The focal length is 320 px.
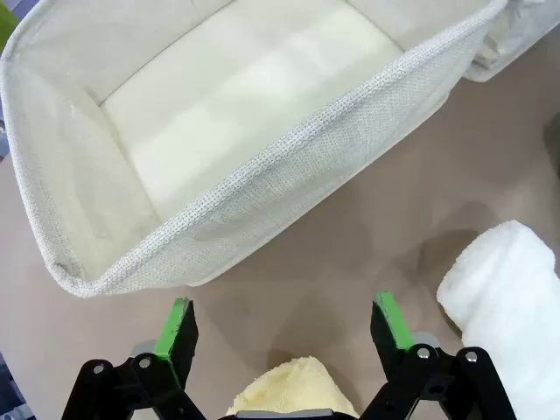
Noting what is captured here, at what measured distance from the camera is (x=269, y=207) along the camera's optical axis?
0.157 metres

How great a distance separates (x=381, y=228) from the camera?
23.4cm

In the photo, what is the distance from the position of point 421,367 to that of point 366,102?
0.315 ft

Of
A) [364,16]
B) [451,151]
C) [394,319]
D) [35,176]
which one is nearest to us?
[394,319]

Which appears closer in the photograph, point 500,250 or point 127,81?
point 500,250

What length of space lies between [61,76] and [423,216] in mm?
324

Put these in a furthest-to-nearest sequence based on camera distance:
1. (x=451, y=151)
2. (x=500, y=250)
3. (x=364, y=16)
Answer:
(x=364, y=16) → (x=451, y=151) → (x=500, y=250)

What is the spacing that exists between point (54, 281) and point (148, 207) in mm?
146

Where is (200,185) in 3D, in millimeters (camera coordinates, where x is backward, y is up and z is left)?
(-253, 24, 64)

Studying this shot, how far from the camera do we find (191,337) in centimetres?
12.4

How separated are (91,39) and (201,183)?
161mm

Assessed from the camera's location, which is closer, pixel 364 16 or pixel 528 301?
pixel 528 301

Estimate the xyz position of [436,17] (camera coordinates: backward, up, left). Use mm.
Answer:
(-191, 153, -121)

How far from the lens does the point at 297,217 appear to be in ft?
0.764

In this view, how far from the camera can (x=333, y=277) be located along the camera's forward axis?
9.25 inches

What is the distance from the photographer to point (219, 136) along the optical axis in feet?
0.844

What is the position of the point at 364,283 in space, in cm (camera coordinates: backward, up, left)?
(-23.1, -5.2, -6.4)

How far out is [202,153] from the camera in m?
0.257

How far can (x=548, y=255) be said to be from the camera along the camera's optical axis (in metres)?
0.152

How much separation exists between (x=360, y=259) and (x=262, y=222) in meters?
0.096

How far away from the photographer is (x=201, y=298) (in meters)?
0.246

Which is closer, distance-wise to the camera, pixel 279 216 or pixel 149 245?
pixel 149 245

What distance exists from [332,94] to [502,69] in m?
0.181
